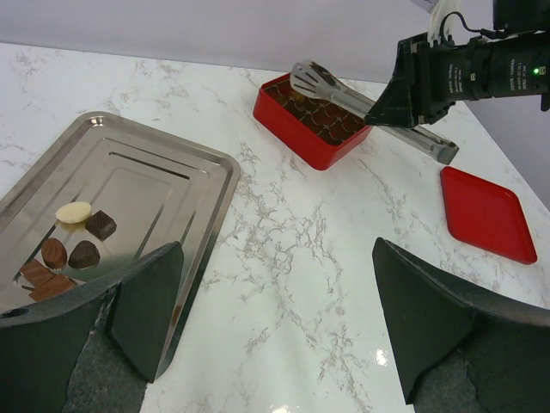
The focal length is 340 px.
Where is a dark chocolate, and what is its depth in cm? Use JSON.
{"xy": [54, 253], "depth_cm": 38.1}
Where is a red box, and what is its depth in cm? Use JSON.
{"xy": [320, 154], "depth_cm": 57.6}
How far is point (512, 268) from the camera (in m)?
0.606
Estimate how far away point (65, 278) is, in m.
0.370
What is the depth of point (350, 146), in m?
0.623
